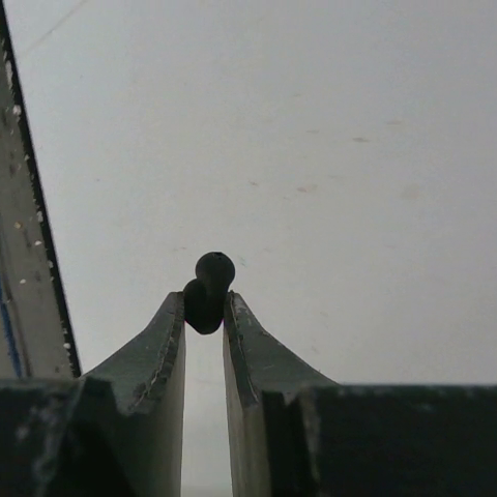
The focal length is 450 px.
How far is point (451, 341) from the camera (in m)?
0.240
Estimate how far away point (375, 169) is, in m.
0.233
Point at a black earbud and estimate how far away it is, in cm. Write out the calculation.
Pixel: (205, 290)
Opposite edges: (196, 329), (217, 252)
Span in the image = √((217 - 196)² + (329 - 252)²) = 80 px
Actual span ≈ 2.5 cm
Depth = focal length · actual span / span in the image = 450 · 2.5 / 80 = 14.1 cm
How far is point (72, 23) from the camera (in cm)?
27.8
